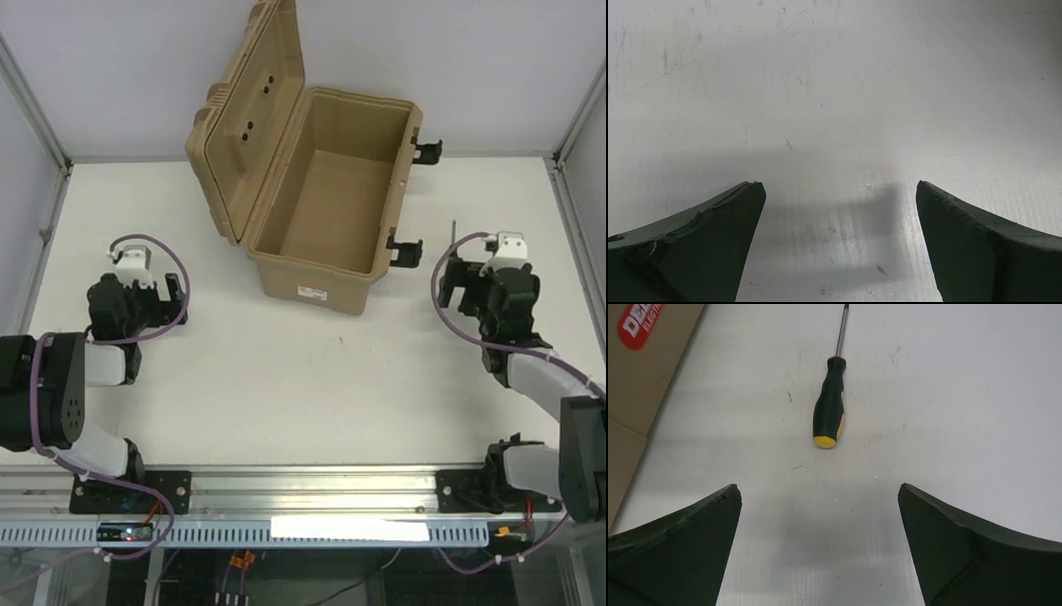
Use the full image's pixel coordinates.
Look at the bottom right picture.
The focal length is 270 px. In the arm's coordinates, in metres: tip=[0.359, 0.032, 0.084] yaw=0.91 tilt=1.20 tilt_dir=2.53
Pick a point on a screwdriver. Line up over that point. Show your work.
Screwdriver: at (828, 405)
Spot straight below the gripper: (832, 508)
Gap right in the picture ≈ 0.000 m
Gap up in the picture ≈ 0.078 m
Picture right, in the arm's axes = (cos(yaw), sin(yaw)) = (cos(0.91), sin(0.91)) = (0.614, 0.790)
Picture up, in the arm's axes = (-sin(yaw), cos(yaw)) = (-0.790, 0.614)
Move = gap right × picture right + gap up × picture up = 0.000 × (0.614, 0.790) + 0.078 × (-0.790, 0.614) = (-0.062, 0.048) m
New position = tip + move = (0.359, 0.032) + (-0.062, 0.048) = (0.297, 0.080) m
Length of the move = √((-0.062)² + 0.048²) = 0.078 m
Lined up to begin with (within 0.02 m)? 0.078 ≥ 0.02, so no
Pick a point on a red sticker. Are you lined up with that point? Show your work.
Red sticker: at (640, 323)
Spot straight below the gripper: (832, 508)
Gap right in the picture ≈ -0.142 m
Gap up in the picture ≈ 0.135 m
Picture right, in the arm's axes = (cos(yaw), sin(yaw)) = (cos(0.91), sin(0.91)) = (0.614, 0.790)
Picture up, in the arm's axes = (-sin(yaw), cos(yaw)) = (-0.790, 0.614)
Move = gap right × picture right + gap up × picture up = -0.142 × (0.614, 0.790) + 0.135 × (-0.790, 0.614) = (-0.194, -0.029) m
New position = tip + move = (0.359, 0.032) + (-0.194, -0.029) = (0.165, 0.003) m
Length of the move = √((-0.194)² + (-0.029)²) = 0.196 m
Lined up (within 0.02 m)? 0.196 ≥ 0.02, so no
